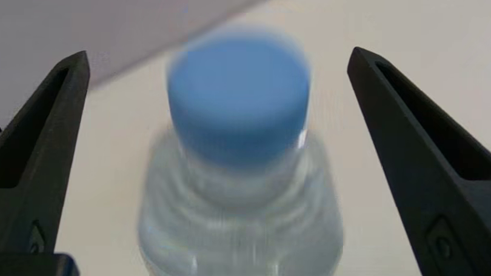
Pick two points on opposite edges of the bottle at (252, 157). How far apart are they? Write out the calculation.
True size ~ 12.7 cm
Endpoints: (150, 159), (325, 157)
Size in the image = sqrt((325 - 150)**2 + (159 - 157)**2) = 175 px
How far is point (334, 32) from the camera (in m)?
0.391
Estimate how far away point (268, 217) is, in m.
0.250
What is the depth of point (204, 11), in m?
0.388
